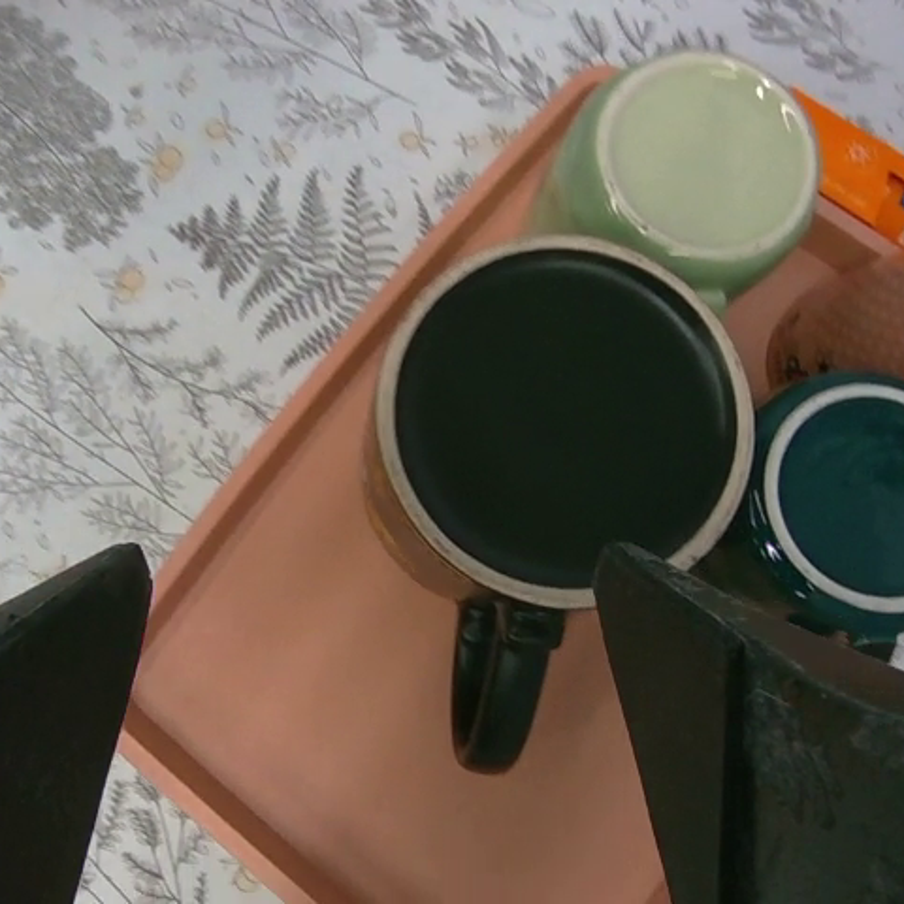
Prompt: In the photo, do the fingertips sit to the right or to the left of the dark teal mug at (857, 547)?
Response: Left

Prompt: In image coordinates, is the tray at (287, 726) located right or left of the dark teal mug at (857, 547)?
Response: Left

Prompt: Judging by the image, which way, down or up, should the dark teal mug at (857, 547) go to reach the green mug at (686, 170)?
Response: Up

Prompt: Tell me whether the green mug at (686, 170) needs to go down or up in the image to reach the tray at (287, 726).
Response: Down

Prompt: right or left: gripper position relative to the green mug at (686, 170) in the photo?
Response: Left

